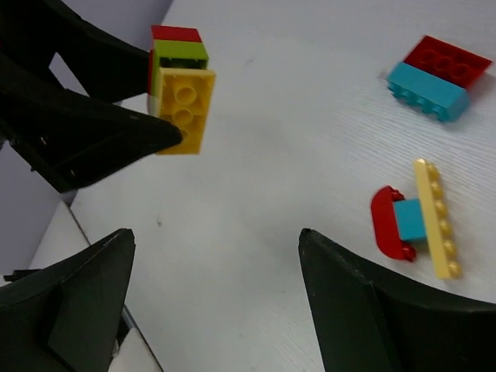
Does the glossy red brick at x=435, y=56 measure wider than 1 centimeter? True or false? true
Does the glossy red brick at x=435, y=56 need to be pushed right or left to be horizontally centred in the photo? left
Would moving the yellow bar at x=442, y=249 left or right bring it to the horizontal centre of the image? left
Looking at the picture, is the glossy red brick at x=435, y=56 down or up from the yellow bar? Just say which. up
